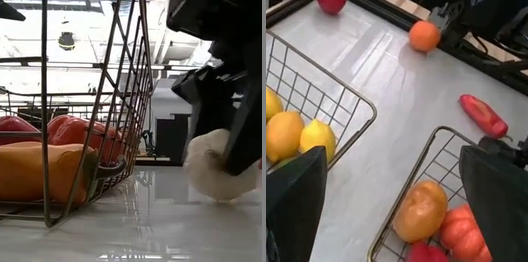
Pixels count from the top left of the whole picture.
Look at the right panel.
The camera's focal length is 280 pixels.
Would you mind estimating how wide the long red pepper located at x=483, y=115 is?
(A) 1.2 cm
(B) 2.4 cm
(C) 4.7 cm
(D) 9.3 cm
(C) 4.7 cm
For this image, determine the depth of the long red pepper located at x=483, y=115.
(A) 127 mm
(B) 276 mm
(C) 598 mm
(C) 598 mm
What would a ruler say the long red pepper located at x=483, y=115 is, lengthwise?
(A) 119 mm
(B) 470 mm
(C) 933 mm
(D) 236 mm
(A) 119 mm
